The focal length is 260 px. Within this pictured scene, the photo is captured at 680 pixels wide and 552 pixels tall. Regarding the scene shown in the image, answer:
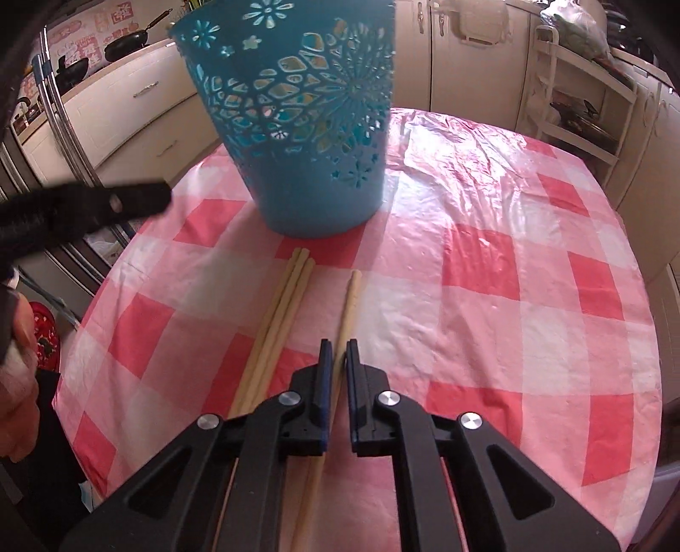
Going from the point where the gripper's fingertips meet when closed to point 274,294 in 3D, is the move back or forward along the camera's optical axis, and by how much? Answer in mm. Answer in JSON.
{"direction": "forward", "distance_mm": 24}

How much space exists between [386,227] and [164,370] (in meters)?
0.175

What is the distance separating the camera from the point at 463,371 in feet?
0.379

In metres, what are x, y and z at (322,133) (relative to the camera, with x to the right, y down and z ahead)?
(-0.008, -0.072, 0.109)

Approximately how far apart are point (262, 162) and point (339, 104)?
0.051 metres

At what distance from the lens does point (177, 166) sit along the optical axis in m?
1.014

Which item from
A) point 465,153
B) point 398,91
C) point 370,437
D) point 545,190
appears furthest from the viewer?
point 398,91

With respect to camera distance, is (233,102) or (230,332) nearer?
(233,102)

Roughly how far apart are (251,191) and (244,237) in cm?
4.0

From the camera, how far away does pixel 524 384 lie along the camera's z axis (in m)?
0.105

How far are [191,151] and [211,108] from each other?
1335 millimetres

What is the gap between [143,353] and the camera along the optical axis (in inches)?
5.35

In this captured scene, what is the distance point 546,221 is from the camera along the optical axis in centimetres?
16.5

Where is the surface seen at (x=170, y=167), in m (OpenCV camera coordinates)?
(-0.819, -0.564, 0.972)

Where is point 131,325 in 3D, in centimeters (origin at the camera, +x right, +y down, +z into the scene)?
(-15.8, 3.1, 14.9)

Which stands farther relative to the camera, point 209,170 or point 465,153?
point 209,170

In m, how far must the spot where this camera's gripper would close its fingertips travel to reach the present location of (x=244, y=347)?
0.055

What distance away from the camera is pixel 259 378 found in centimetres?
12.4

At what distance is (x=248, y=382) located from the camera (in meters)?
0.123

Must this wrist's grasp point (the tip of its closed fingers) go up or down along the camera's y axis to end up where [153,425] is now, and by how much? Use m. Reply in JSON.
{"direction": "down", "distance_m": 0.048}

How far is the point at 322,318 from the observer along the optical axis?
142 millimetres

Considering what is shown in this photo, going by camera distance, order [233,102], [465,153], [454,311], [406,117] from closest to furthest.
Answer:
[233,102], [454,311], [465,153], [406,117]

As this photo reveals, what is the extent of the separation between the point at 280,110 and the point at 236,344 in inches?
4.85

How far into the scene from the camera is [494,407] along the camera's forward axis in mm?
102

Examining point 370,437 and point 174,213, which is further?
point 174,213

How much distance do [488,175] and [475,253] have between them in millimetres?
107

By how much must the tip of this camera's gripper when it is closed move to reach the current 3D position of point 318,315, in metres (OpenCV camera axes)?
(-0.013, -0.019, 0.014)
